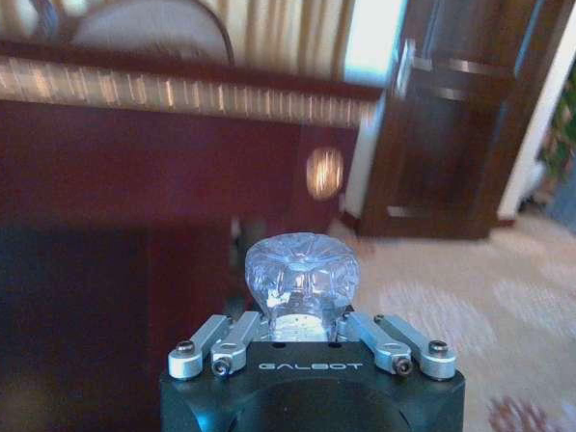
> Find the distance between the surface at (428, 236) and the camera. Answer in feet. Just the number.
7.2
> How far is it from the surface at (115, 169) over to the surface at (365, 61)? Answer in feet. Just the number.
6.5
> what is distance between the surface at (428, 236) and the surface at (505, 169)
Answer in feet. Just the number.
1.8
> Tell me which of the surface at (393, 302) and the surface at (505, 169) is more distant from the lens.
surface at (505, 169)
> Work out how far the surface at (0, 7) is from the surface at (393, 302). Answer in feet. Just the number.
7.6
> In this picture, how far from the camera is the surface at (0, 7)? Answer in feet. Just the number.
6.0
